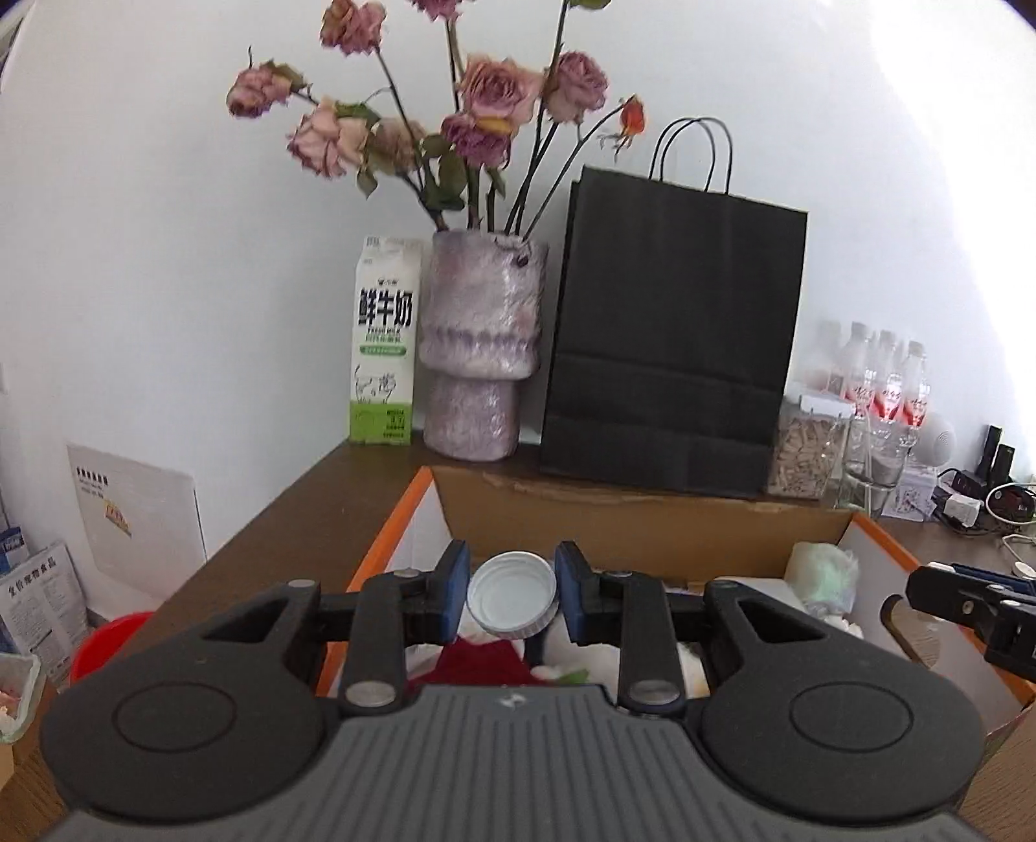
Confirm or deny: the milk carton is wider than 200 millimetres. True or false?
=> False
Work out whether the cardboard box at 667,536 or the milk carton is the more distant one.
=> The milk carton
